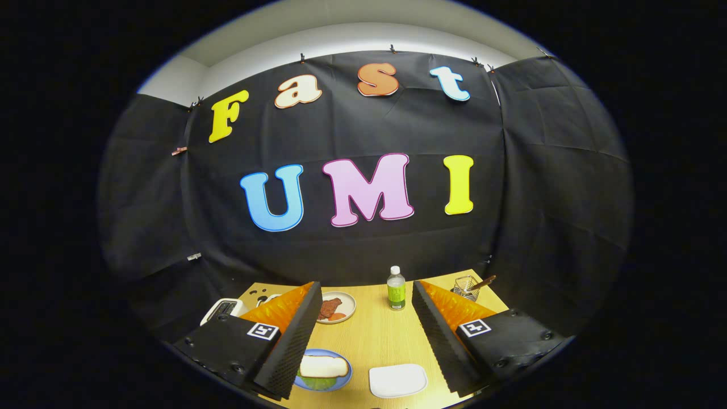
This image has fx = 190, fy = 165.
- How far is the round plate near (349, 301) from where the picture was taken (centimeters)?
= 65.7
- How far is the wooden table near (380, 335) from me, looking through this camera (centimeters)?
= 46.0
